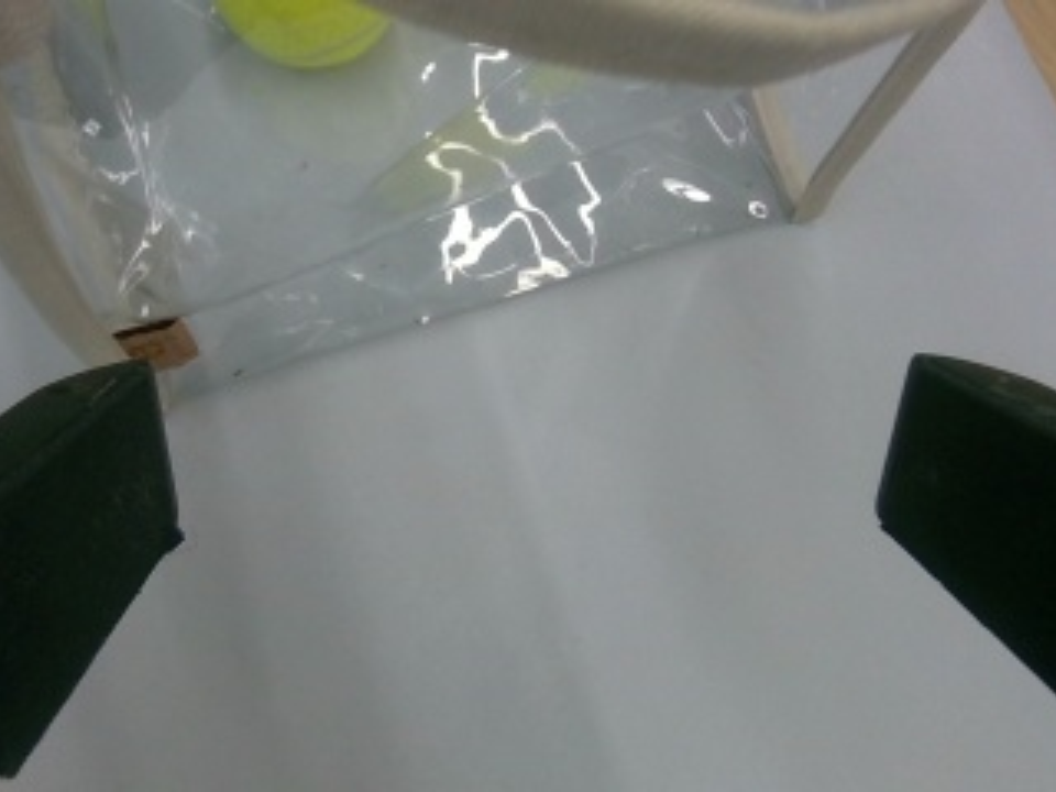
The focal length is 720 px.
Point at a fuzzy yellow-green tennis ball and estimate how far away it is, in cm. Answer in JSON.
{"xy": [311, 34], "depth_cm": 23.1}
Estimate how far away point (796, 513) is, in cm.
24.8
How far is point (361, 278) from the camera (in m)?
0.253
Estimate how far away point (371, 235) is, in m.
0.256
